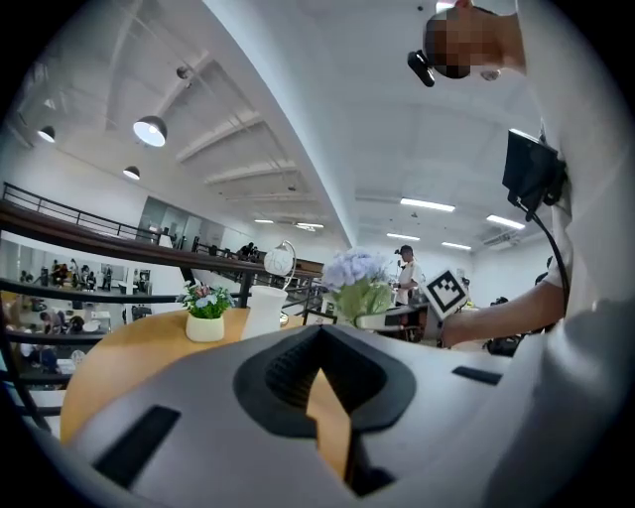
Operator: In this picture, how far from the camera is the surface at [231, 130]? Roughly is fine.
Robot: 230 centimetres or so.
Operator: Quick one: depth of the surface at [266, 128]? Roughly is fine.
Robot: Its depth is about 228 centimetres.
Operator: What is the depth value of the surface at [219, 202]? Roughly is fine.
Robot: Approximately 508 centimetres.
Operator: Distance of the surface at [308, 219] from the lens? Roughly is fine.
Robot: The surface at [308, 219] sits about 561 centimetres away.
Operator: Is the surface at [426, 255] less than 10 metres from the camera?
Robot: Yes.
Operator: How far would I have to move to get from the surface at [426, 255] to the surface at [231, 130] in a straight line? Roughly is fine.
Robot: Close to 685 centimetres.
